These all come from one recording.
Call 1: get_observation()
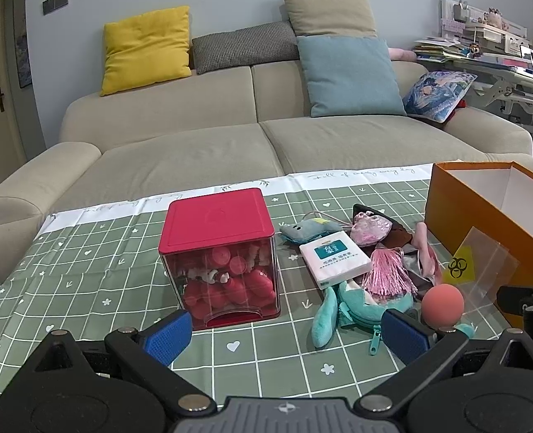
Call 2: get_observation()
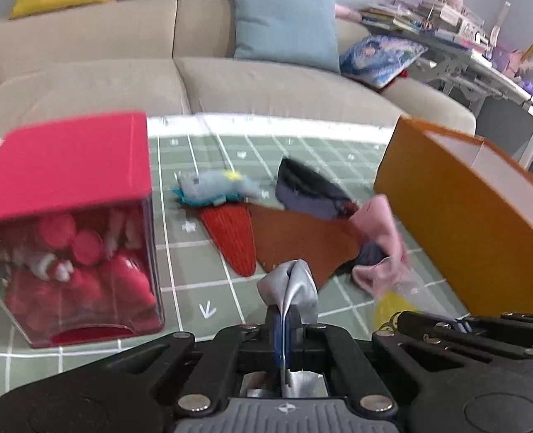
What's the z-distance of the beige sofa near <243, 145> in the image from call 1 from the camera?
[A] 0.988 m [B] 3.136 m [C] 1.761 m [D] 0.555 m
[A] 0.988 m
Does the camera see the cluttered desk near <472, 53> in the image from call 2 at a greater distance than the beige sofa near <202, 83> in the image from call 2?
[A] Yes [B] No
[A] Yes
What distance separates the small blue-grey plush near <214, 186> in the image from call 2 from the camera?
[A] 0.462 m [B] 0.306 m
[B] 0.306 m
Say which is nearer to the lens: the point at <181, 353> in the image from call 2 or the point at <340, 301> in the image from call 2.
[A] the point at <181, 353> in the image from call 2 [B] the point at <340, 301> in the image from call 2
[A] the point at <181, 353> in the image from call 2
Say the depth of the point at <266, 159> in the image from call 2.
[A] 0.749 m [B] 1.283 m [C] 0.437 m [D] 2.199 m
[C] 0.437 m
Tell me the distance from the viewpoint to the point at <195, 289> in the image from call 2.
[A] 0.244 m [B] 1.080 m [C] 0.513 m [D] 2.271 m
[A] 0.244 m
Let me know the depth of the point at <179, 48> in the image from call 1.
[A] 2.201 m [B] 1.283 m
[B] 1.283 m
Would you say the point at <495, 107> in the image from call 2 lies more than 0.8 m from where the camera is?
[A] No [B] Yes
[B] Yes
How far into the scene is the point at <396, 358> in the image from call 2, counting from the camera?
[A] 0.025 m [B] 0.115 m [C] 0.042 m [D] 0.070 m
[D] 0.070 m
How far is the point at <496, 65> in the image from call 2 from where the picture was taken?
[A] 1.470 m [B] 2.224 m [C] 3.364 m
[A] 1.470 m
